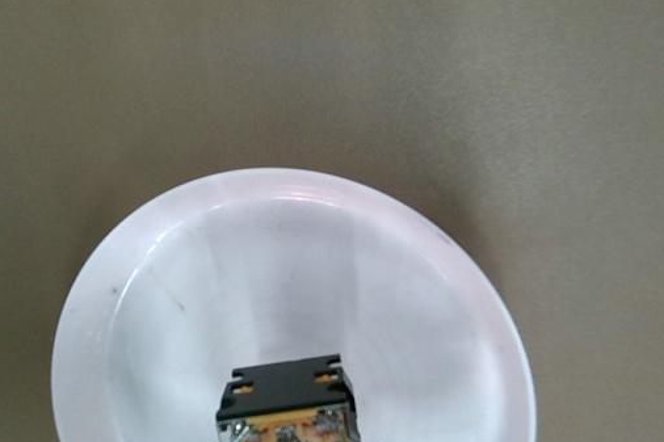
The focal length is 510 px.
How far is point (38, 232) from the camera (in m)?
0.210
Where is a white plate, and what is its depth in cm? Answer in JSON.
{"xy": [247, 266], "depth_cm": 19.4}
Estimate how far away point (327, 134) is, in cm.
18.5
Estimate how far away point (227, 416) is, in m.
0.127
